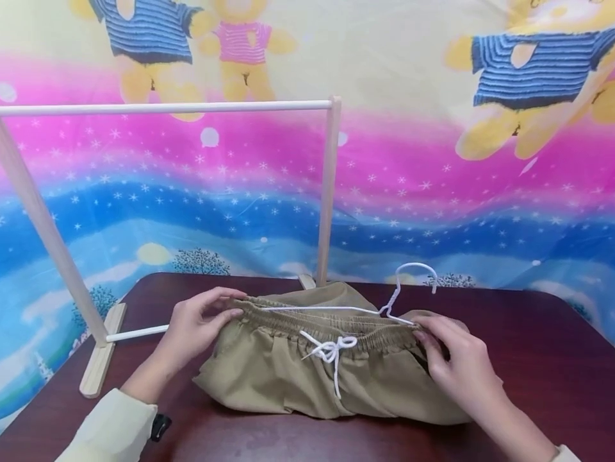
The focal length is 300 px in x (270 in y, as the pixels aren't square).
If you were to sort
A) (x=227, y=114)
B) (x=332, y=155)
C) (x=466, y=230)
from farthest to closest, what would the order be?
(x=466, y=230)
(x=227, y=114)
(x=332, y=155)

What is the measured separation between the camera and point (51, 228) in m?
0.399

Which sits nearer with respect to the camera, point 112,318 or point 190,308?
point 190,308

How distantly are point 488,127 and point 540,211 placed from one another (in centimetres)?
29.2

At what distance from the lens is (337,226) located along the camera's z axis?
0.637 meters

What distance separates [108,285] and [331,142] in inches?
22.56

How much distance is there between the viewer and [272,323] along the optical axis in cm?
45.1

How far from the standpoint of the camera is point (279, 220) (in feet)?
2.224

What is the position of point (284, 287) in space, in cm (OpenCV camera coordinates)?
(-6.1, 16.4, 78.4)

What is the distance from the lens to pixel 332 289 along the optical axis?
616mm

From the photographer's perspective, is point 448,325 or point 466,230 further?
point 466,230

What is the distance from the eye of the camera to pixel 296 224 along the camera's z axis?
67.9cm

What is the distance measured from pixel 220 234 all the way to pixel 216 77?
340 millimetres

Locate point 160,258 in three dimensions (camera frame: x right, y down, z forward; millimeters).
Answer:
(-364, 76, 727)

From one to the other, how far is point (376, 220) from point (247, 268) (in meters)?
0.332

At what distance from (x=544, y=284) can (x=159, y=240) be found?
907 mm

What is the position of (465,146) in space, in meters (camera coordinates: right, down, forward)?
(0.249, -0.149, 0.489)

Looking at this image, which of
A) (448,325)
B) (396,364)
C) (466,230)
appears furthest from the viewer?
(466,230)

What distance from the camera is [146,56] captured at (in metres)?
0.461

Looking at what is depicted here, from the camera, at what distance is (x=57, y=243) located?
1.349 ft

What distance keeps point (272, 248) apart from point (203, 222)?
6.57 inches

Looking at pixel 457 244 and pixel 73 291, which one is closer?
pixel 73 291

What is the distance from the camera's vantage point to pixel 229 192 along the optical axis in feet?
1.994
